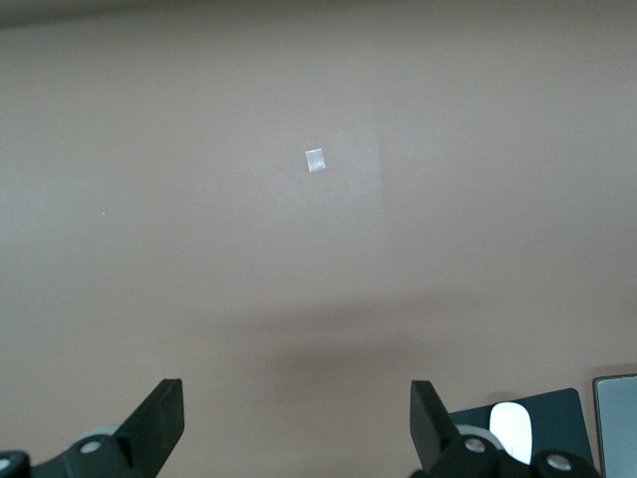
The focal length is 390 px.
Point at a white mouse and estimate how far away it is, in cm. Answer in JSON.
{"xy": [510, 423], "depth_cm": 55.2}
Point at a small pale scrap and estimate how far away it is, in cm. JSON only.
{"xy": [315, 156], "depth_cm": 55.7}
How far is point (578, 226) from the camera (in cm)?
54.6
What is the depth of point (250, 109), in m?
0.557
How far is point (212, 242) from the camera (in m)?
0.569
